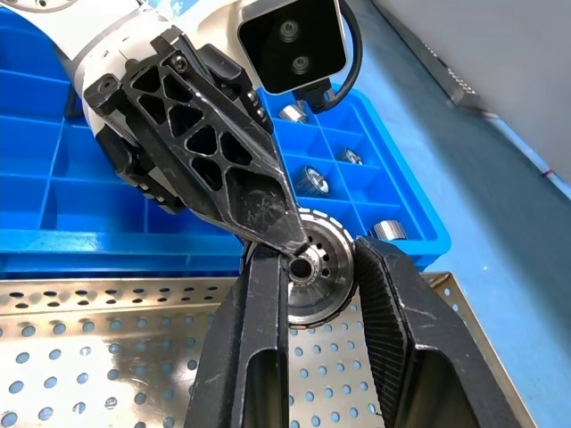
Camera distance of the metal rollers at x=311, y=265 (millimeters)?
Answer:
Maybe 105mm.
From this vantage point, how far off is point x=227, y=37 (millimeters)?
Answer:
Estimated at 146mm.
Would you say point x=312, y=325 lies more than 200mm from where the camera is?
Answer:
no
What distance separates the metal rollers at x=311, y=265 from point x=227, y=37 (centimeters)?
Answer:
Around 10.3cm.
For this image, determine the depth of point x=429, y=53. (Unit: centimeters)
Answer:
I'd estimate 71.2cm.
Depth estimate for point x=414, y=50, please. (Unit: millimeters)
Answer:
I'd say 741mm.
